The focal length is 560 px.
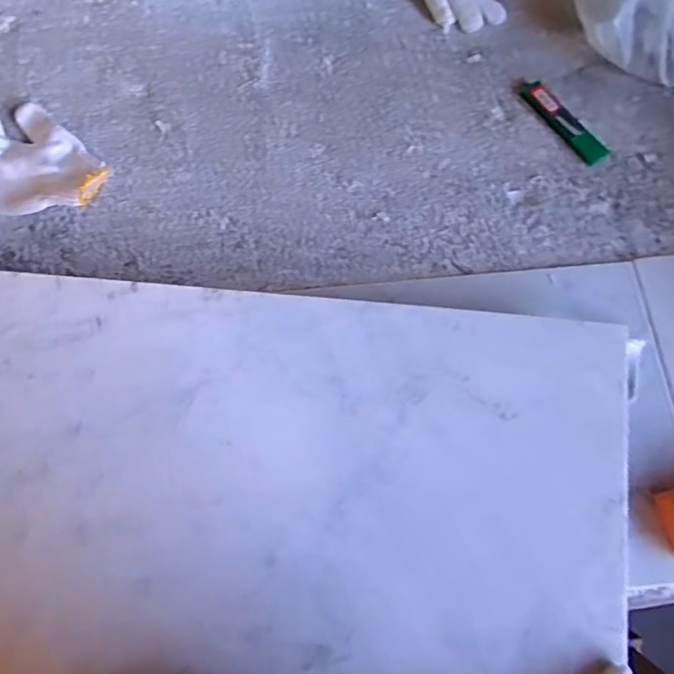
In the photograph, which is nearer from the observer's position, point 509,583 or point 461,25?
point 509,583

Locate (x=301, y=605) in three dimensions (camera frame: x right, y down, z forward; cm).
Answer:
(-3.7, 23.2, 52.3)

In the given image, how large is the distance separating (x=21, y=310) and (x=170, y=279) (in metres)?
0.152

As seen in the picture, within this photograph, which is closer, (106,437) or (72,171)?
(106,437)

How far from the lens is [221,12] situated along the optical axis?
24.38 inches

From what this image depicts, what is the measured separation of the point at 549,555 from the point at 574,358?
0.583 feet

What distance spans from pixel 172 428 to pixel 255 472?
84 millimetres

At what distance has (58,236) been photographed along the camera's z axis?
545 millimetres

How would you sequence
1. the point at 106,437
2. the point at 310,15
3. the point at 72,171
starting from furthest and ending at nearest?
the point at 310,15 > the point at 72,171 > the point at 106,437

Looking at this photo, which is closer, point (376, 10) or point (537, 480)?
point (537, 480)

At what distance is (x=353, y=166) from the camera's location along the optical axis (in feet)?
2.024

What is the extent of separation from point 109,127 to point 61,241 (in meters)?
0.144

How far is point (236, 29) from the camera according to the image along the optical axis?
24.39 inches

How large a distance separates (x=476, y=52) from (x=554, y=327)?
346mm

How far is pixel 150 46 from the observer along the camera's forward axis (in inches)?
23.54

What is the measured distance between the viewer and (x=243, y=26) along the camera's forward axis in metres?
0.623

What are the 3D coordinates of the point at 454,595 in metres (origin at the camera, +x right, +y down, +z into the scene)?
(0.097, 0.225, 0.556)

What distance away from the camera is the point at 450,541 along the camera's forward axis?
55.5cm

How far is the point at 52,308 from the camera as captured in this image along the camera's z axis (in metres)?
0.474

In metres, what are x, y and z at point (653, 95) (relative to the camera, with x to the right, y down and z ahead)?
(0.359, -0.286, 0.693)

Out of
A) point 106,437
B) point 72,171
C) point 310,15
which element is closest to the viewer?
point 106,437

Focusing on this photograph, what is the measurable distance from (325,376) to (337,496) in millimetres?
106

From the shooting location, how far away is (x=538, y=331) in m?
0.570
